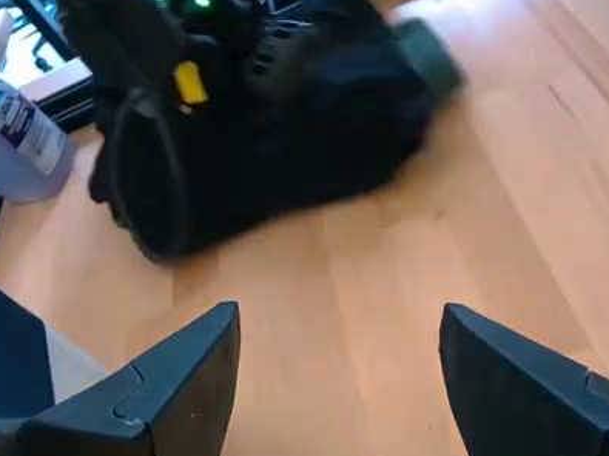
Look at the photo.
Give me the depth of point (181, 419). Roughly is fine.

7 cm.

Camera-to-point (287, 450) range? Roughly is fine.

32 cm.

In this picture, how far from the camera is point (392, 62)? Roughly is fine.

41 cm.

